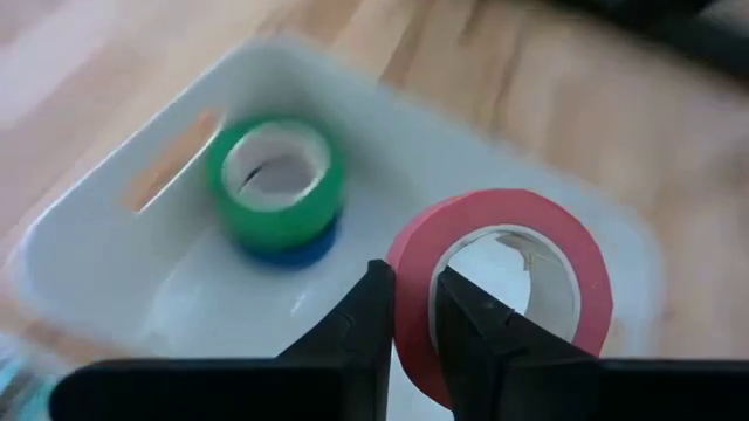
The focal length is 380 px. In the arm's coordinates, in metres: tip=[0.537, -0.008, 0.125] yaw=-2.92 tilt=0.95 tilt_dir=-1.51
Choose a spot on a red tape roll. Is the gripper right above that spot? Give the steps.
Red tape roll: pixel (495, 206)
Spot straight below the gripper: (412, 280)
Offset right in the picture ~ 0.019 m
Offset up in the picture ~ 0.015 m
Picture right, in the arm's axes = (cos(yaw), sin(yaw)) = (cos(-2.92), sin(-2.92)) = (-0.976, -0.220)
Picture up, in the arm's axes = (-sin(yaw), cos(yaw)) = (0.220, -0.976)
Move = offset right * picture right + offset up * picture up = 0.019 * (-0.976, -0.220) + 0.015 * (0.220, -0.976) = (-0.015, -0.019) m
Goal = tip + move = (0.537, -0.008) + (-0.015, -0.019) = (0.522, -0.027) m
Length of the move = sqrt((-0.015)**2 + (-0.019)**2) = 0.024 m
Lined up (within 0.02 m)? 0.024 >= 0.02, so no
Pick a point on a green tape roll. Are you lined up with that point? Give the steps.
Green tape roll: pixel (274, 218)
Spot straight below the gripper: (412, 280)
Offset right in the picture ~ -0.048 m
Offset up in the picture ~ 0.053 m
Picture right, in the arm's axes = (cos(yaw), sin(yaw)) = (cos(-2.92), sin(-2.92)) = (-0.976, -0.220)
Picture up, in the arm's axes = (-sin(yaw), cos(yaw)) = (0.220, -0.976)
Move = offset right * picture right + offset up * picture up = -0.048 * (-0.976, -0.220) + 0.053 * (0.220, -0.976) = (0.059, -0.041) m
Goal = tip + move = (0.537, -0.008) + (0.059, -0.041) = (0.596, -0.049) m
Length of the move = sqrt(0.059**2 + (-0.041)**2) = 0.072 m
Lined up (within 0.02 m)? 0.072 >= 0.02, so no
